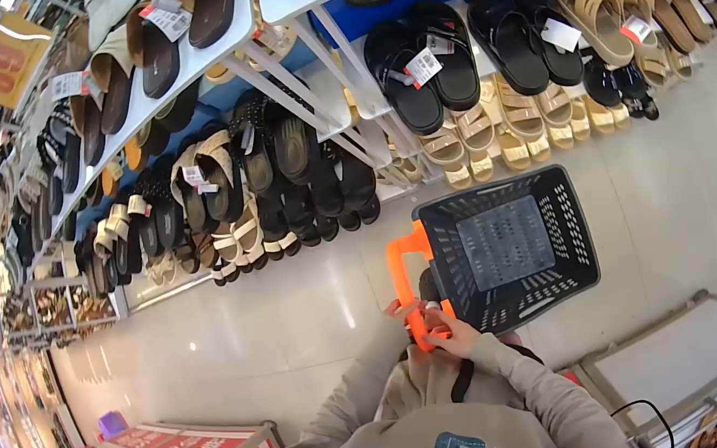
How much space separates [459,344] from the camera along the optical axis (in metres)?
0.509

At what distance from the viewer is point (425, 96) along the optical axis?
1.769 ft

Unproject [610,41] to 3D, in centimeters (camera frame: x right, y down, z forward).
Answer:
(44.6, -34.6, 41.5)

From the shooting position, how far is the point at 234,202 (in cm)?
67.1

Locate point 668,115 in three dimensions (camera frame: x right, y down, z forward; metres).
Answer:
(1.298, -0.482, 0.909)

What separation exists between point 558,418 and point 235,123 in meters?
0.770

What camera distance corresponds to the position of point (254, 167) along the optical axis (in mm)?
644

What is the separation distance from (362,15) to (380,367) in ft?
2.098

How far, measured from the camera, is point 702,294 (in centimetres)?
89.0

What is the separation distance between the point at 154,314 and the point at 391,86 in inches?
89.64

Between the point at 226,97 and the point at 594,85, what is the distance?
95.3cm

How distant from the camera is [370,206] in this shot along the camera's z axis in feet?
4.265

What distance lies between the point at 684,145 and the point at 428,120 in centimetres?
137.4

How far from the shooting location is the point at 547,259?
1.162m

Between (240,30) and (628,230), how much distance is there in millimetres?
1546

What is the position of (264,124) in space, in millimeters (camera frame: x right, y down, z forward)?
(-190, -193, 623)

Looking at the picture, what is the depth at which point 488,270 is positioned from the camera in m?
1.257

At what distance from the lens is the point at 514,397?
448 millimetres
